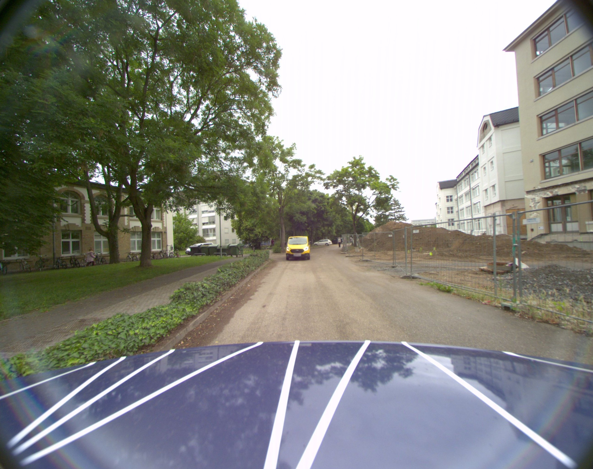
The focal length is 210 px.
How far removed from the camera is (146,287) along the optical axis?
787cm

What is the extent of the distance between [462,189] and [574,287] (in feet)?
242

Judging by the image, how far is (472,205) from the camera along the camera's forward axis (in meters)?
55.4

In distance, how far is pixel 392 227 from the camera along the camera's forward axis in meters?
37.8

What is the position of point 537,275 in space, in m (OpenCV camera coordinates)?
(7.20, 1.16, 6.25)

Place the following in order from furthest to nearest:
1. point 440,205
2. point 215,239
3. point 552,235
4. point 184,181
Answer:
point 440,205
point 215,239
point 552,235
point 184,181

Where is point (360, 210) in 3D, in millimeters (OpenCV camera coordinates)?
(8337, -3475, 27683)

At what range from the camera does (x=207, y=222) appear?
54.6m

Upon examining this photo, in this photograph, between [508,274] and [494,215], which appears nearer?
[508,274]

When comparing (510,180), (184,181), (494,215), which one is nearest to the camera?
(184,181)

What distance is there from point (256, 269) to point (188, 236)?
3560 cm

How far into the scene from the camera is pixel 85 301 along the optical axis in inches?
244

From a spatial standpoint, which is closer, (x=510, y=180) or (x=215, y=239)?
(x=510, y=180)

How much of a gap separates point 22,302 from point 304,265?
12.2m

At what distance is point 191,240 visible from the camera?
40.5 metres

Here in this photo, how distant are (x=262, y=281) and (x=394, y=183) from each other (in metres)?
21.6

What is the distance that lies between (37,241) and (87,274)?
4052 mm

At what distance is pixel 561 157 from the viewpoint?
1885cm

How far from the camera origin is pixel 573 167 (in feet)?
70.4

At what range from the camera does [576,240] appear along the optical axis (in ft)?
58.8

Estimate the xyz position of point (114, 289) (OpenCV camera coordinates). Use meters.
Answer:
(-6.55, 1.86, 7.43)

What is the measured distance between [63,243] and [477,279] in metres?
28.6

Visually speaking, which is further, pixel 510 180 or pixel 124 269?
pixel 510 180
